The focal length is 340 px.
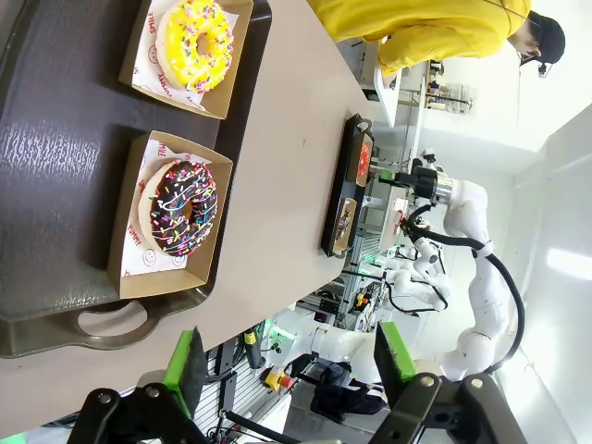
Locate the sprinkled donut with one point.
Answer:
[181,207]

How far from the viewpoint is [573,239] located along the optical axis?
2.474 metres

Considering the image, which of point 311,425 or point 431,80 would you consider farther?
point 431,80

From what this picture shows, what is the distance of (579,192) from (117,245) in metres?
3.789

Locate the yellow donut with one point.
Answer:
[195, 30]

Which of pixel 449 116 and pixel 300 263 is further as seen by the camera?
pixel 449 116

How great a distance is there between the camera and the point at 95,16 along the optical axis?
0.625 feet

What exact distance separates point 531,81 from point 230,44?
4.885 metres

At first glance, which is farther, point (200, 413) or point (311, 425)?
point (311, 425)

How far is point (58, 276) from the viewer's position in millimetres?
224

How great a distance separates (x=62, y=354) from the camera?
0.762 ft

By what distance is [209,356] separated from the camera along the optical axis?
2.458 feet

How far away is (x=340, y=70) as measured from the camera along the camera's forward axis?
0.709 meters

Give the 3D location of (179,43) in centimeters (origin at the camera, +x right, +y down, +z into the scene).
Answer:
(-9.8, -15.4, 24.3)

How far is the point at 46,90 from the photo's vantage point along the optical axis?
17.8cm

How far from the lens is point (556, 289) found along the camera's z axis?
260.8 centimetres

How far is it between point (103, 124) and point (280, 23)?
33.0 cm

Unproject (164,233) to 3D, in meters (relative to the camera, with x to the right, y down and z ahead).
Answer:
(-0.117, 0.006, 0.284)

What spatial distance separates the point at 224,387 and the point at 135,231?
72.5cm
